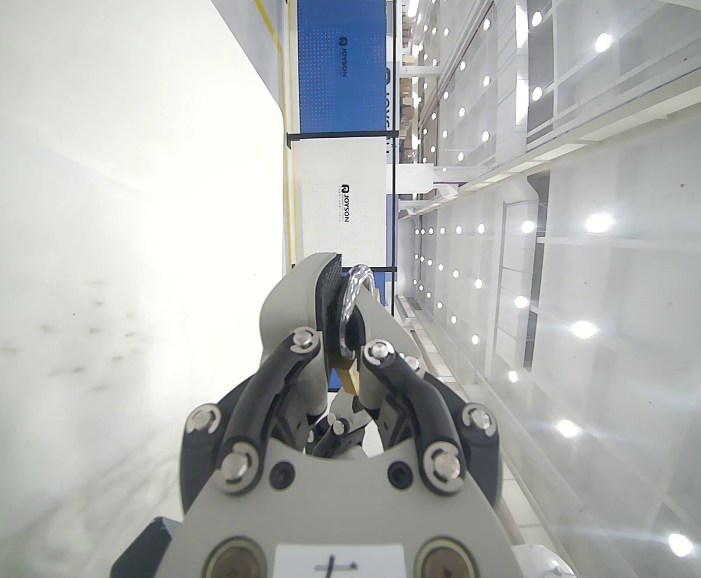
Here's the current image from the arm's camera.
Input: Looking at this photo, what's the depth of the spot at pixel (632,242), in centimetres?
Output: I'd estimate 402.1 centimetres.
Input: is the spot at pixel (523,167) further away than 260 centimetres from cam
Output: Yes
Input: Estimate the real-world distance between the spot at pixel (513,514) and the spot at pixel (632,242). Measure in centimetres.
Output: Close to 594.3 centimetres.
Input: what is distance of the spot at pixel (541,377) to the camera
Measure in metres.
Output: 6.340 metres or so.
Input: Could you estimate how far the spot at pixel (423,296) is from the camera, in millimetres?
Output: Roughly 10570 millimetres.
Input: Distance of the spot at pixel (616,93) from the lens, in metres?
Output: Its depth is about 3.519 metres.
